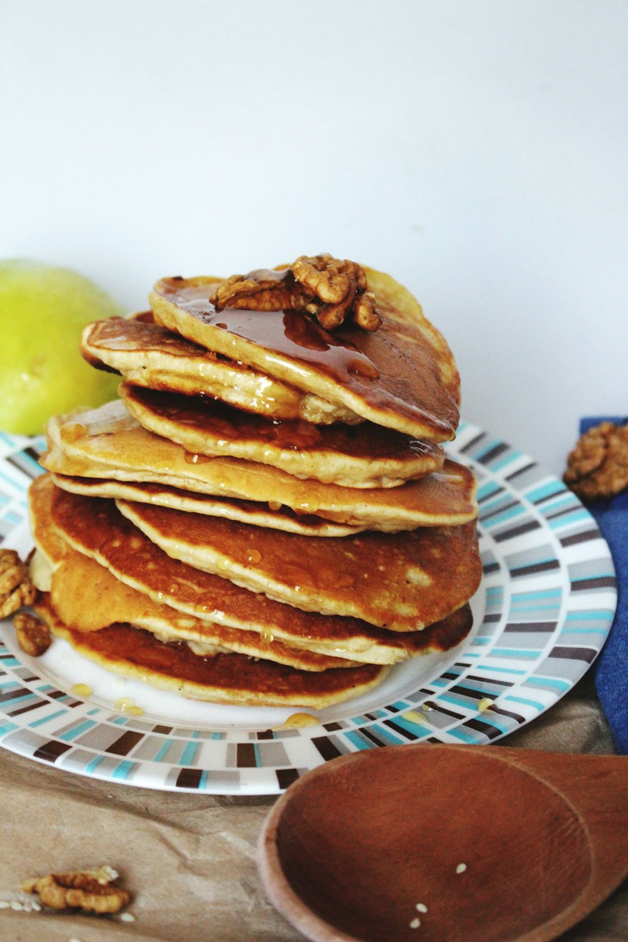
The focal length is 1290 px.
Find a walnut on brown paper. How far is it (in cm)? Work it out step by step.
Location: (80, 890)
Opposite edges: (22, 887), (130, 894)
Size in the image = sqrt((130 - 22)**2 + (894 - 887)**2) = 108 px
True size ~ 2.4 cm
Distance = focal length * true size / size in the image = 1290 * 2.4 / 108 = 28.7 cm
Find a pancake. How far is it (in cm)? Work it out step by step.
Location: (247, 480)
Opposite edges: (51, 442), (476, 514)
Size in the image = sqrt((476 - 51)**2 + (514 - 442)**2) = 431 px
True size ~ 11.4 cm
Distance = focal length * true size / size in the image = 1290 * 11.4 / 431 = 34.1 cm
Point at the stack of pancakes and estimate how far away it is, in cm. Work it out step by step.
Location: (260, 497)
Opposite edges: (34, 568), (452, 436)
Size in the image = sqrt((452 - 34)**2 + (568 - 436)**2) = 438 px
True size ~ 11.6 cm
Distance = focal length * true size / size in the image = 1290 * 11.6 / 438 = 34.2 cm
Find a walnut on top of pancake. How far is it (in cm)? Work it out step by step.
Location: (306, 291)
Opposite edges: (218, 287), (373, 295)
Size in the image = sqrt((373 - 218)**2 + (295 - 287)**2) = 155 px
True size ~ 4.2 cm
Distance = focal length * true size / size in the image = 1290 * 4.2 / 155 = 35.0 cm
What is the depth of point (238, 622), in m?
0.337
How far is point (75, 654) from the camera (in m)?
0.361
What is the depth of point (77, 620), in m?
0.360
